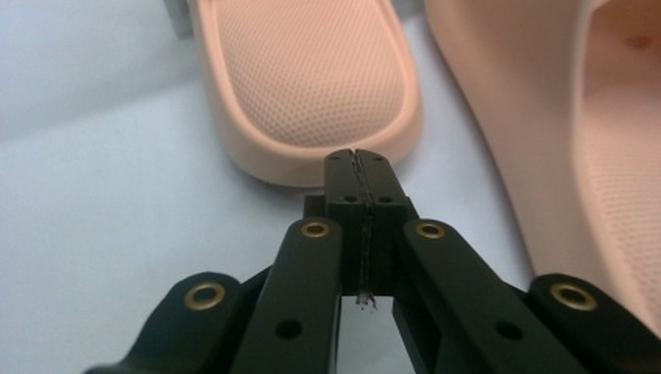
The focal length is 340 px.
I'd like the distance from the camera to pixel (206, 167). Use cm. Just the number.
14.2
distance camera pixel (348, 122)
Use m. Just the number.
0.115
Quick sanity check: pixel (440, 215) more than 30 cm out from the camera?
no
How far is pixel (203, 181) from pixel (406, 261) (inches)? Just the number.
3.8
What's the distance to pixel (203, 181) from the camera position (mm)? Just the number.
139
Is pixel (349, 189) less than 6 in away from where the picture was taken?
yes
